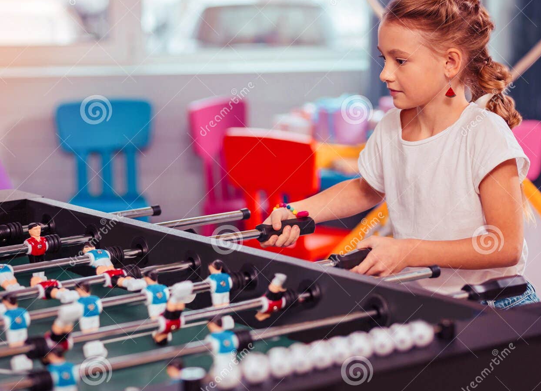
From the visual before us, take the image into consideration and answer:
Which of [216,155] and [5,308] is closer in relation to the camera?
[5,308]

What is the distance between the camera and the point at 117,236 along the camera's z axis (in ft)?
5.36

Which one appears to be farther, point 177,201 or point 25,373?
point 177,201

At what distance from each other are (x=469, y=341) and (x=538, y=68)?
11.2ft

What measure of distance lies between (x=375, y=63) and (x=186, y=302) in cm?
346

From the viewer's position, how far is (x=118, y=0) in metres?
4.59

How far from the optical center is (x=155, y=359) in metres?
1.02

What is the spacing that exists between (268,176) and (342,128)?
0.68 meters

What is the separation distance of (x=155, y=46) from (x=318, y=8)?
3.20 ft

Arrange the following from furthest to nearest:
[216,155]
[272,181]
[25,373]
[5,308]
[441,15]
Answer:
1. [216,155]
2. [272,181]
3. [441,15]
4. [5,308]
5. [25,373]

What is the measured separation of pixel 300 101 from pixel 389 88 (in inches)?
114

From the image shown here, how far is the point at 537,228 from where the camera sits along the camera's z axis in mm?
2422

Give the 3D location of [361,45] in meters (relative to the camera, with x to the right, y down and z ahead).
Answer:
(0.53, -0.88, 4.90)

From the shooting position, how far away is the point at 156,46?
15.5 feet

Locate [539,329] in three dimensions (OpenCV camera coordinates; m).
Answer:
(0.34, 0.17, 1.05)

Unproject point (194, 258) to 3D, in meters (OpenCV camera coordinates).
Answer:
(-0.13, 0.11, 1.47)

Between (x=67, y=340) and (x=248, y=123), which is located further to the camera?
(x=248, y=123)

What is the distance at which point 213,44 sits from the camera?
15.7ft

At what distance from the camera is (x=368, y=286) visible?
1.22 meters

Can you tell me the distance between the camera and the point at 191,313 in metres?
1.21

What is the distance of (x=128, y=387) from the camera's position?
108 cm

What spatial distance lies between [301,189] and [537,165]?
1216 millimetres

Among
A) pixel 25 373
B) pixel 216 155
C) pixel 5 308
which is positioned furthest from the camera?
pixel 216 155
